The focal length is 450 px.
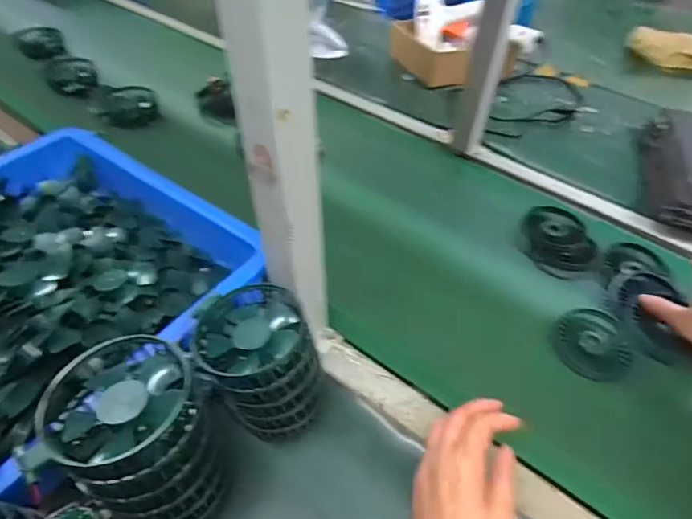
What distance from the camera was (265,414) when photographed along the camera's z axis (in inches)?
15.24

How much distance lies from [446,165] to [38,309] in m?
0.54

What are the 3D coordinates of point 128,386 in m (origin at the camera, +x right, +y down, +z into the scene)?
(-0.143, 0.084, 0.309)

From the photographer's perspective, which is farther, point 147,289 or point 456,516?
point 147,289

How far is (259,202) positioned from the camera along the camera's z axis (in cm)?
37.0

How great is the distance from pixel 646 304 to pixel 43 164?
754 millimetres

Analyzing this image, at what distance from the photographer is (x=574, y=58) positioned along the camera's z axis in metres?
1.87

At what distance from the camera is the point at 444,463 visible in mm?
363

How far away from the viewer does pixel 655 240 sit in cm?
58.7

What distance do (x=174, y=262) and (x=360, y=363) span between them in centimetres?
23.6

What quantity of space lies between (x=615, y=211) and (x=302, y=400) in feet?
1.69

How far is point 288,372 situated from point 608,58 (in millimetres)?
2724

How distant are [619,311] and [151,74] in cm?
146.2

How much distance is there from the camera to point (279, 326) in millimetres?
380

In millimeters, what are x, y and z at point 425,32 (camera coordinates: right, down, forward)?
(160, -454, 900)

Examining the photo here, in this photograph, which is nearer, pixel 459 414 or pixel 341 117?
pixel 459 414

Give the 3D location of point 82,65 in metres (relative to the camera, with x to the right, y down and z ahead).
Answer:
(-0.474, -0.351, 0.848)

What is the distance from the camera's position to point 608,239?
602mm

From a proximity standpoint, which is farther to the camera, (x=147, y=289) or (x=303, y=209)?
(x=147, y=289)

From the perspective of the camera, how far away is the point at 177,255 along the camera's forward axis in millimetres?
522

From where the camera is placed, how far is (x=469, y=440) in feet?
1.19

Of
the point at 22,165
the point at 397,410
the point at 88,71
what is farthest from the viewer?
the point at 88,71

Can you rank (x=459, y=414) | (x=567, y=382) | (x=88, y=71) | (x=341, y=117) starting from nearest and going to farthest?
(x=459, y=414)
(x=567, y=382)
(x=341, y=117)
(x=88, y=71)
